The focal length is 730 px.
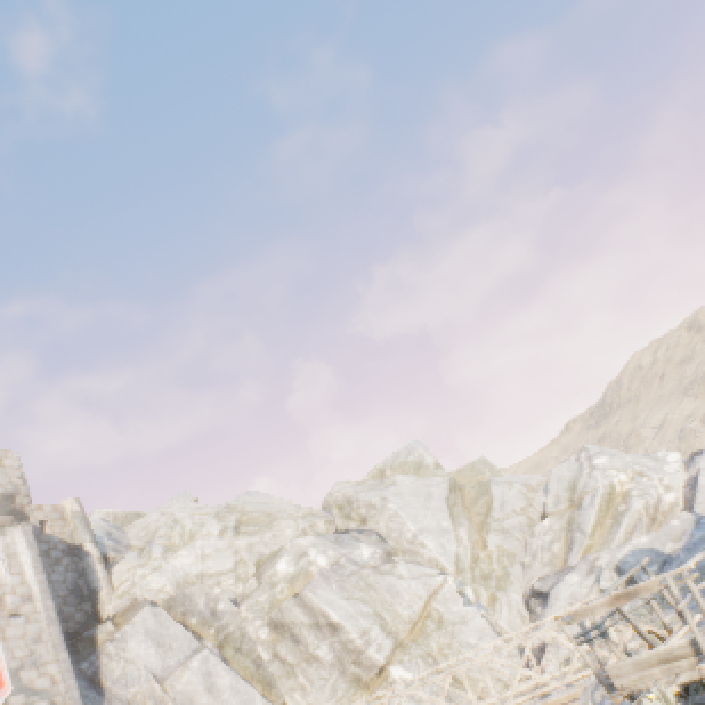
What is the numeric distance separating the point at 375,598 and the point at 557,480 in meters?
11.4

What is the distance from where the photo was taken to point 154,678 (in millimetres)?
29001

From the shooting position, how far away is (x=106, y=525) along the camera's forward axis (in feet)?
124

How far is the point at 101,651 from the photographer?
29310 mm

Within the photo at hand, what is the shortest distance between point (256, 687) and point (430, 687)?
7608 millimetres

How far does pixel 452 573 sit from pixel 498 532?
4.18 meters

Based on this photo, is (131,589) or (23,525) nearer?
(23,525)

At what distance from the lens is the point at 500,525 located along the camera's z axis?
3718 cm

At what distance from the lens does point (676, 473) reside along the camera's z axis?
33.7m

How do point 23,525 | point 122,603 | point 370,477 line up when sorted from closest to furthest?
point 23,525
point 122,603
point 370,477

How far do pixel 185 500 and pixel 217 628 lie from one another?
10.7 metres

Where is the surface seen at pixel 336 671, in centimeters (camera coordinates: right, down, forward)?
(-71, 1426, 3110)

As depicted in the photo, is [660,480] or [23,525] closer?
[23,525]

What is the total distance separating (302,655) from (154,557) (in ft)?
28.6

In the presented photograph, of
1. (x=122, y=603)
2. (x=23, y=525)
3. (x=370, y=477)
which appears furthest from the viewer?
(x=370, y=477)

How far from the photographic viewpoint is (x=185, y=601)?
111 ft

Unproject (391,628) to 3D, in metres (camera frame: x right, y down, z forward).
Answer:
(1.77, 12.69, 32.13)

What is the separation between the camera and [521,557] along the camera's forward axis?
3521 cm

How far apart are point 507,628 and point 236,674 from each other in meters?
12.0

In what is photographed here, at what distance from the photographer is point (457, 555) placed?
35.0 m

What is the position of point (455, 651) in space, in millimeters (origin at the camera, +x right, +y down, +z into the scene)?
(4559, 13384, 31245)

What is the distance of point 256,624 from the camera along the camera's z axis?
3347 cm
